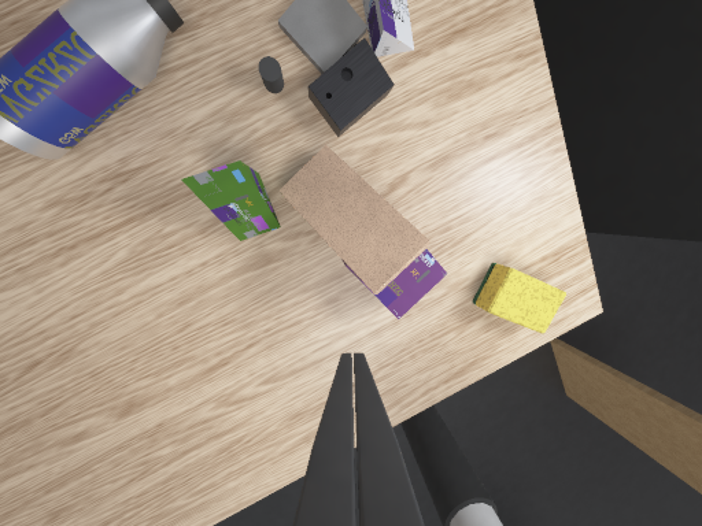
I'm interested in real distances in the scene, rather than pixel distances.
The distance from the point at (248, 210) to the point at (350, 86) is 15 cm.
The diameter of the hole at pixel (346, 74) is 1 cm.
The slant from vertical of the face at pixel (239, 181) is 40°.
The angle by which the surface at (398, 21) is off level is 42°.
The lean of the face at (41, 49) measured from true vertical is 85°.
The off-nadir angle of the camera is 15°.
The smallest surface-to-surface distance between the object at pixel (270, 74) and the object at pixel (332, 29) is 3 cm.
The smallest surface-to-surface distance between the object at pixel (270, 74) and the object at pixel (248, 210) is 8 cm.
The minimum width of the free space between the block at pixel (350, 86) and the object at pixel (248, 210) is 9 cm.
